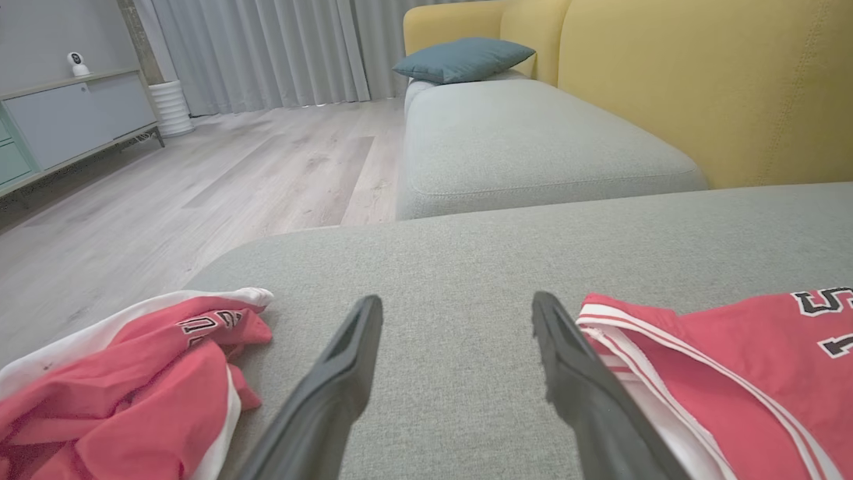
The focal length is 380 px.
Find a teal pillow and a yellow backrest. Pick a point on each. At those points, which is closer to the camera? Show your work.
Teal pillow: pixel (464, 59), depth ≈ 157.6 cm
Yellow backrest: pixel (783, 71), depth ≈ 55.2 cm
Depths: 55.2 < 157.6
Closer: yellow backrest
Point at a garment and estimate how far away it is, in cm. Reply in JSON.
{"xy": [800, 382], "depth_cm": 19.9}
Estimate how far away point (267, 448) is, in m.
0.062
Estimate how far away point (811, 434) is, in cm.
17.5
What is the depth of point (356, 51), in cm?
330.1
